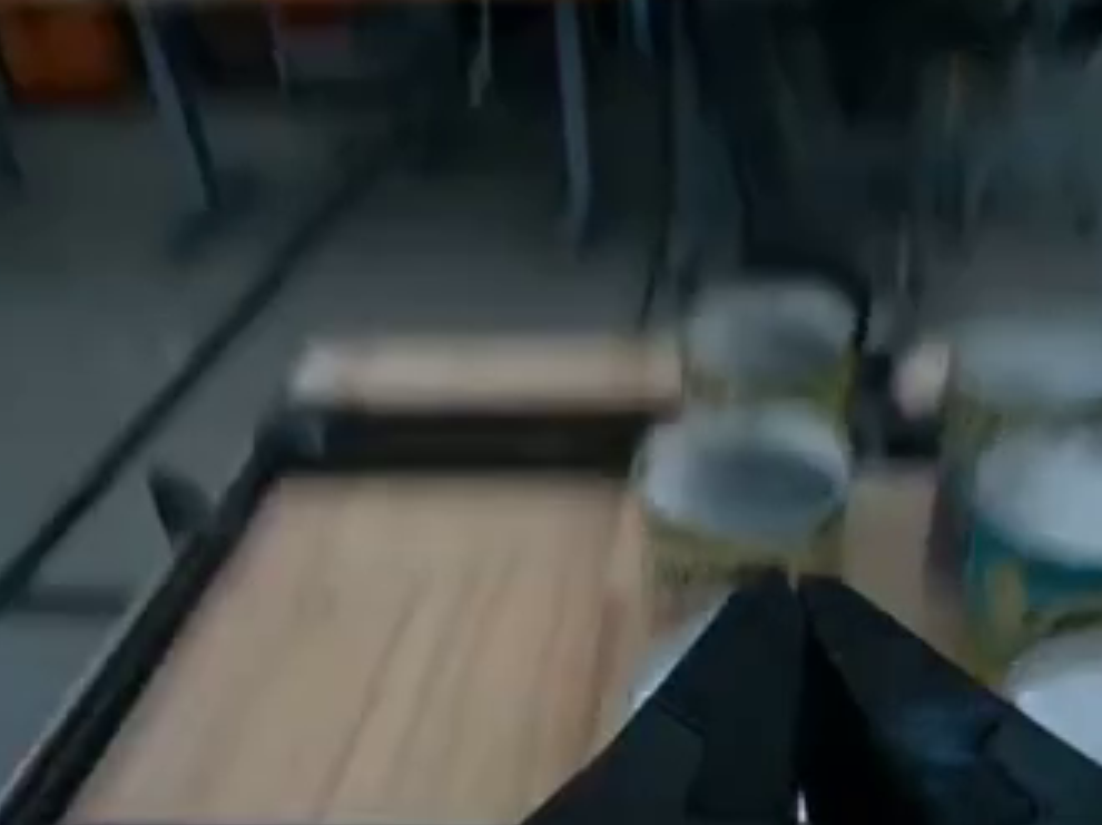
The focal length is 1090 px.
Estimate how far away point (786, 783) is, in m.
0.07
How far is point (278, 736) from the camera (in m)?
0.56
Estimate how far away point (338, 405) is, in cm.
81.2
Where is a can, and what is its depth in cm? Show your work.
Position in the image: (1090, 516)
Edge pixels: (1073, 432), (1098, 627)
Span in the image = sqrt((1098 - 1073)**2 + (627 - 432)**2) = 197 px
Real span ~ 6.1 cm
Distance = focal length * real span / span in the image = 1090 * 6.1 / 197 = 33.8 cm
